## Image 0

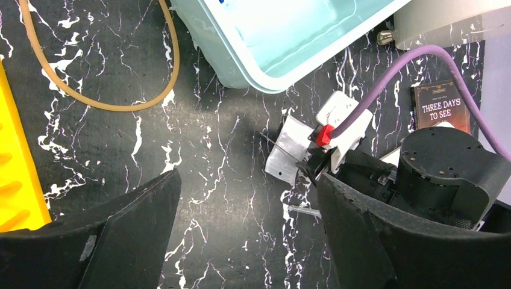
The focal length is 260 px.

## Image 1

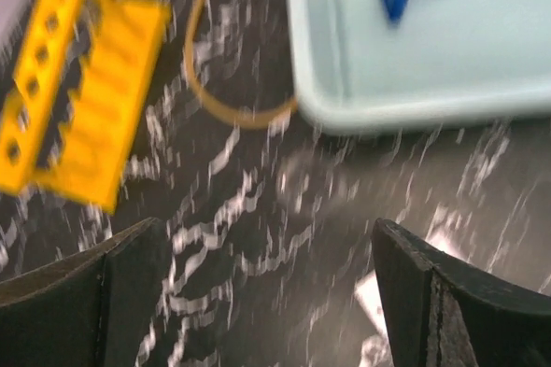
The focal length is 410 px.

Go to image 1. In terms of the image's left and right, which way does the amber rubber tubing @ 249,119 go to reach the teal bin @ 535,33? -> right
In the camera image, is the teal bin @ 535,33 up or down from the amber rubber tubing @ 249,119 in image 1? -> up
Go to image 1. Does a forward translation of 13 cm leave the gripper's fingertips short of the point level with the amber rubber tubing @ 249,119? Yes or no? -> yes
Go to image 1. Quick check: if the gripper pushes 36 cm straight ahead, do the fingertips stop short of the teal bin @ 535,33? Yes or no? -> no
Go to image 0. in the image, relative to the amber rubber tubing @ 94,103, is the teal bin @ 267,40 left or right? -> right
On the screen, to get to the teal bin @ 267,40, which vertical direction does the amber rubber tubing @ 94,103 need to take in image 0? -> up
